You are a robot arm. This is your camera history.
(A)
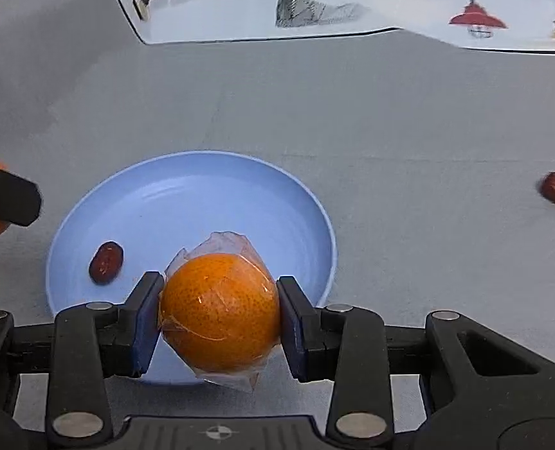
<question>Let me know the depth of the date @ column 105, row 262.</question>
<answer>31.6 centimeters</answer>
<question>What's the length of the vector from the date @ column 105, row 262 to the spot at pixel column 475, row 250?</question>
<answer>26.3 centimeters</answer>
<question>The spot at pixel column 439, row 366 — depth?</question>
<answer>8.2 centimeters</answer>
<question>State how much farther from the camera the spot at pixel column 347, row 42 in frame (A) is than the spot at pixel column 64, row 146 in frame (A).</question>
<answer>12.6 centimeters</answer>
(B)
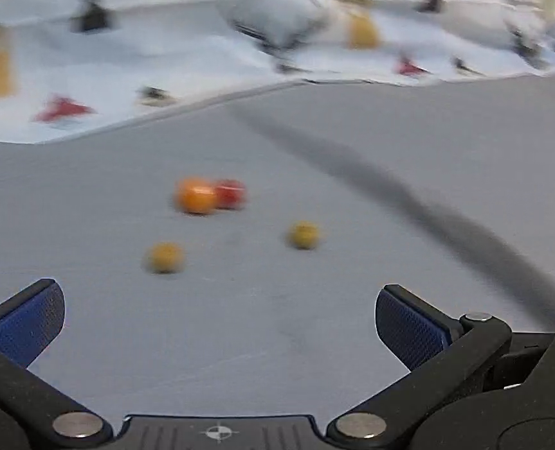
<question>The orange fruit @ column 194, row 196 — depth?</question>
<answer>46.8 centimeters</answer>
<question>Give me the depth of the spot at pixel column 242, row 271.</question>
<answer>41.3 centimeters</answer>
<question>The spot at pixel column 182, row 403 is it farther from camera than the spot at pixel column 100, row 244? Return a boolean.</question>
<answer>false</answer>
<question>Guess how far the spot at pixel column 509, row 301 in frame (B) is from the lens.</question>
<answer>39.1 centimeters</answer>
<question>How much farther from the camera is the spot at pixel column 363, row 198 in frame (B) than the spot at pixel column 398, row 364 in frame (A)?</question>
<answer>40.7 centimeters</answer>
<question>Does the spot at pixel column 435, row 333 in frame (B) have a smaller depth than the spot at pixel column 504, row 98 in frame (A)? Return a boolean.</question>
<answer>true</answer>
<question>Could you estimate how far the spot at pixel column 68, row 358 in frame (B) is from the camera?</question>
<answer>32.0 centimeters</answer>
